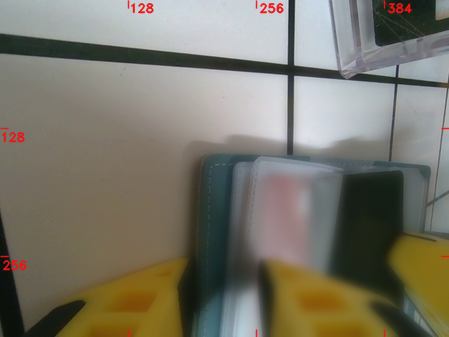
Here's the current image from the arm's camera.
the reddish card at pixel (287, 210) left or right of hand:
right
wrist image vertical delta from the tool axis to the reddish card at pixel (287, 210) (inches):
0.5 up
